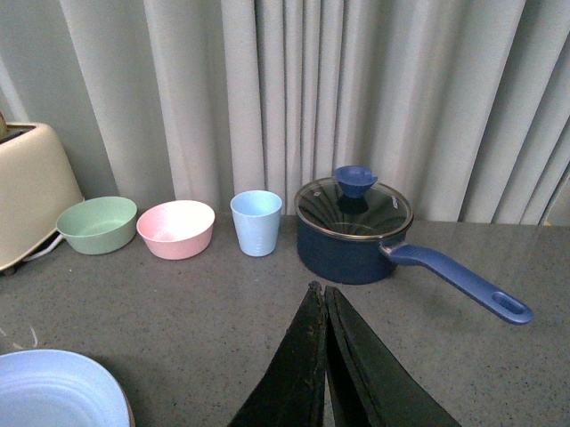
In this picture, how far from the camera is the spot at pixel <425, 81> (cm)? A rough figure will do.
Maybe 53 cm.
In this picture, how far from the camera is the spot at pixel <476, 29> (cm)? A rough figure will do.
Maybe 49 cm.
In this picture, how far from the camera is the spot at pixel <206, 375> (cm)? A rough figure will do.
Maybe 37 cm.
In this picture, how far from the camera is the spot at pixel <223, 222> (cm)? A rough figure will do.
Maybe 63 cm.
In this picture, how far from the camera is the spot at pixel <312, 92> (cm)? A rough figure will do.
Maybe 52 cm.
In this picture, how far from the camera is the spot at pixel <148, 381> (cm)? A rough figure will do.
Maybe 37 cm.
